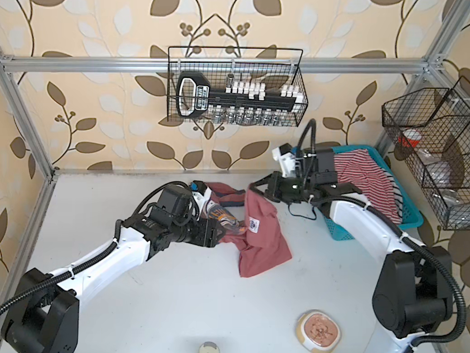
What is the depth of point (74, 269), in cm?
48.6
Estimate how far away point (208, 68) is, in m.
0.928
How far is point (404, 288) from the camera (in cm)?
49.7
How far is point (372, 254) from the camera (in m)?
0.567
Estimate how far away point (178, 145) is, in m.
1.177
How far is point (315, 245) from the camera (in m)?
1.024
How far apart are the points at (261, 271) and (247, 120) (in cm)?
43.2
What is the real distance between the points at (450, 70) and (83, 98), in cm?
103.0
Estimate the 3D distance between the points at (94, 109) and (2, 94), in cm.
26.2
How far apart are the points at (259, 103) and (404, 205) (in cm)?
57.5
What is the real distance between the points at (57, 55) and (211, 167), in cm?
62.1
